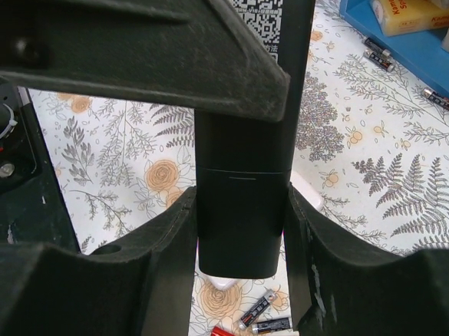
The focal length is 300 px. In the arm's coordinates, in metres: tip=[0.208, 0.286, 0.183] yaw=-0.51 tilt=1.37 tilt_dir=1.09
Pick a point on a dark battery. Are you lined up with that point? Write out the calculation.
Dark battery: at (386, 65)
Going straight down, the gripper lands at: (243, 194)
Gap right in the picture: about 0.154 m
Gap up in the picture: about 0.219 m
Picture right, in the arm's axes = (cos(yaw), sin(yaw)) = (cos(-0.51), sin(-0.51)) = (0.873, -0.488)
Picture up, in the arm's axes = (-sin(yaw), cos(yaw)) = (0.488, 0.873)
Move = gap right * picture right + gap up * picture up = 0.154 * (0.873, -0.488) + 0.219 * (0.488, 0.873) = (0.241, 0.116) m
New position = tip + move = (0.208, 0.286) + (0.241, 0.116) = (0.449, 0.402) m
Distance to move = sqrt(0.241^2 + 0.116^2) = 0.267 m
Lined up (within 0.02 m)? 0.267 >= 0.02, so no
